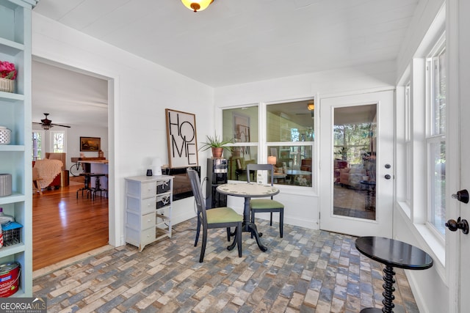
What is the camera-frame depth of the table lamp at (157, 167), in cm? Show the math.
Edge pixels: (155, 158), (157, 175)
True span across the view ≈ 25.0 cm
Apparent span = √((157 − 155)² + (175 − 158)²) = 17 px
Focal length ≈ 220 px
Distance = focal length × true span ÷ apparent span = 220 × 25.0 ÷ 17 = 323.5 cm
